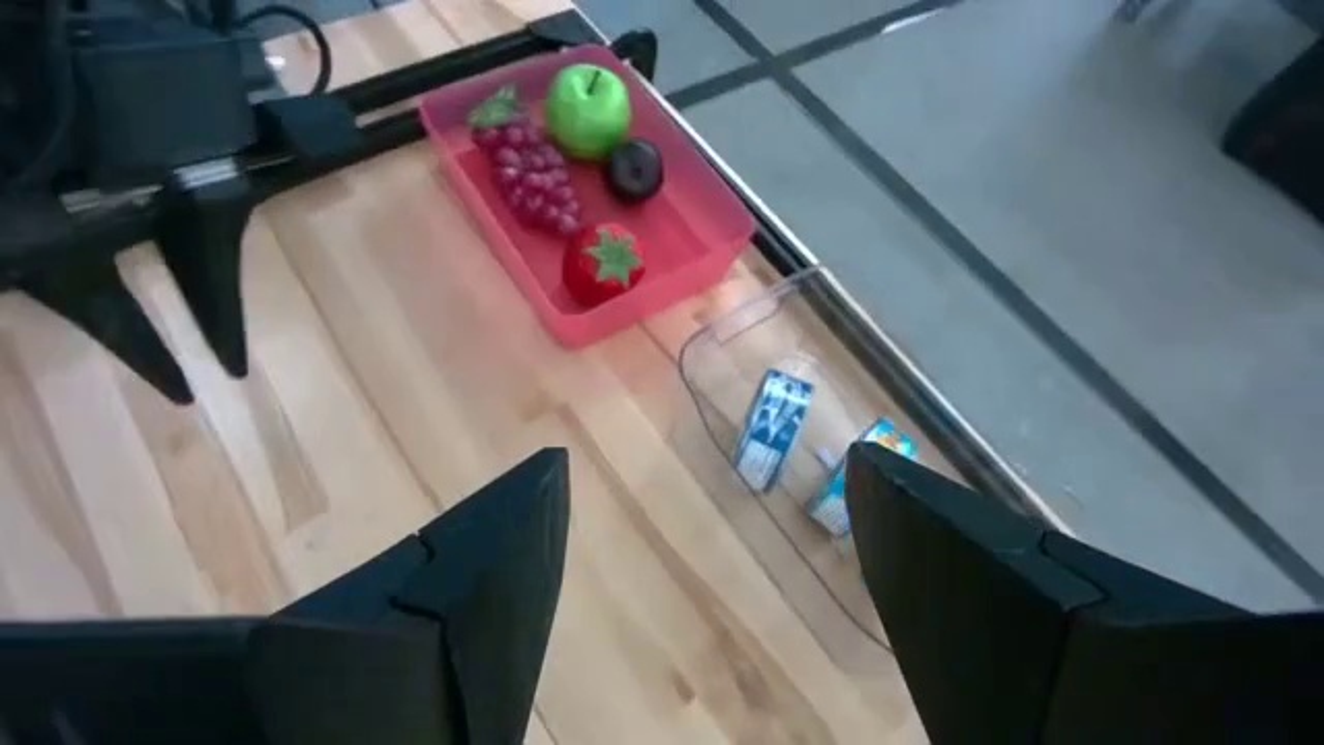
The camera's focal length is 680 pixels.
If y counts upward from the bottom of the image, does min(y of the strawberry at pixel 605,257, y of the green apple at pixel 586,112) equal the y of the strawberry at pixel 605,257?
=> yes
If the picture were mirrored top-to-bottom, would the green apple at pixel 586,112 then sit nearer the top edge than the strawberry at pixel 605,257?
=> no
